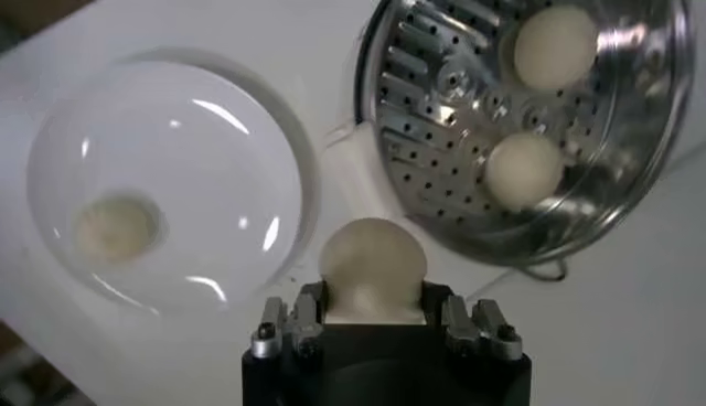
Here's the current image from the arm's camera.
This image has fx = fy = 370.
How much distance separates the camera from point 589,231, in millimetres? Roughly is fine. 343 millimetres
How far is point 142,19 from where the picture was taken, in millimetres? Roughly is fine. 416 millimetres
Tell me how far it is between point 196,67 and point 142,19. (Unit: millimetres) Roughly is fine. 84 millimetres
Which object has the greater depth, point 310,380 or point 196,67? point 196,67
